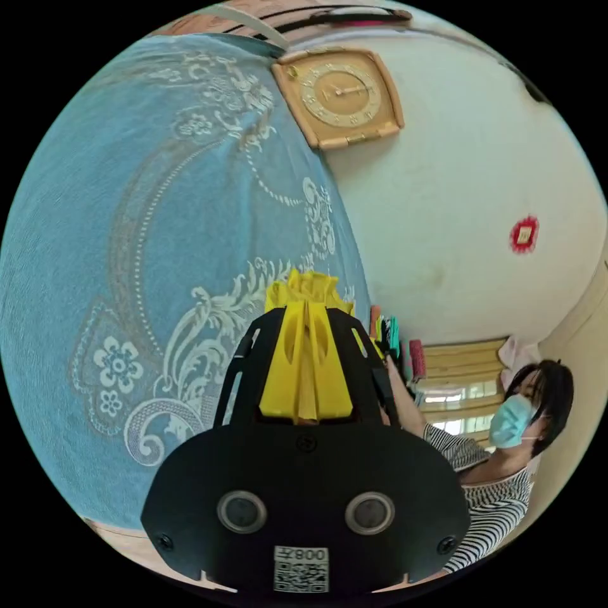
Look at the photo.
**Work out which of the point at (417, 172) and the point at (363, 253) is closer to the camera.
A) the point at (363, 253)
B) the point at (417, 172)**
B

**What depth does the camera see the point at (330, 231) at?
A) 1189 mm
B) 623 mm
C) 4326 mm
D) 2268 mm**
B

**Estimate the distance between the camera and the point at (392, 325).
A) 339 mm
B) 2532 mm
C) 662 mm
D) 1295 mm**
D

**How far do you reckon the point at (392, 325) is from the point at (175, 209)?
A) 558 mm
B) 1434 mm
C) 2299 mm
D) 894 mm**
B

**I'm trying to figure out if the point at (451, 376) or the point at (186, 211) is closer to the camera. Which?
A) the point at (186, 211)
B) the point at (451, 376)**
A

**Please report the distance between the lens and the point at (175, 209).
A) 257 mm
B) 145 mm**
B

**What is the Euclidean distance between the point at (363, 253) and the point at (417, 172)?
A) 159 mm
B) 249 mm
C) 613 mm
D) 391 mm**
C

